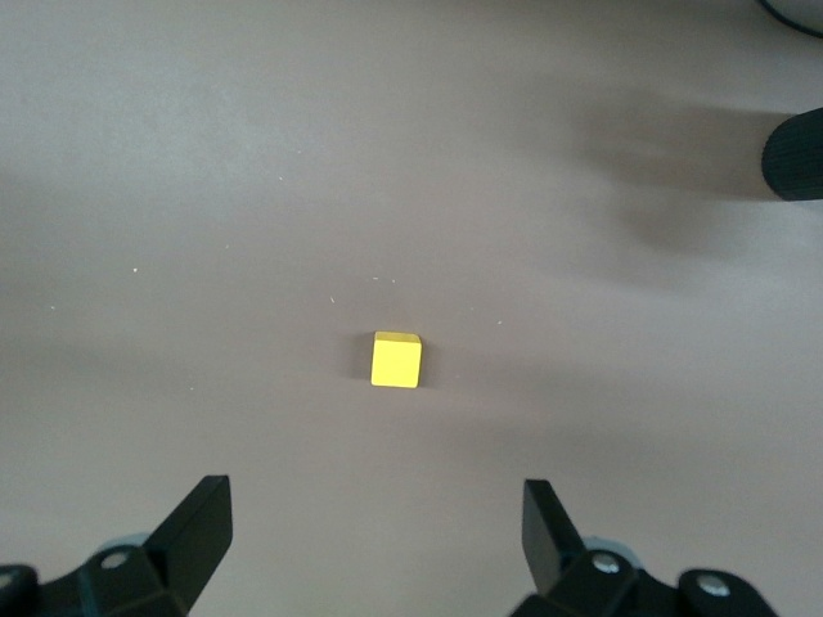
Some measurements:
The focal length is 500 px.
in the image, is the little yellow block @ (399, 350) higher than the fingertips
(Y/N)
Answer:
Y
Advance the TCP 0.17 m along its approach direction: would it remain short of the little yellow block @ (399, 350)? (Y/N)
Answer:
Y
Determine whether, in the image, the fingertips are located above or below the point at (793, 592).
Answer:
above
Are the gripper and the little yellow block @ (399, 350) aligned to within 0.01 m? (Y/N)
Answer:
N
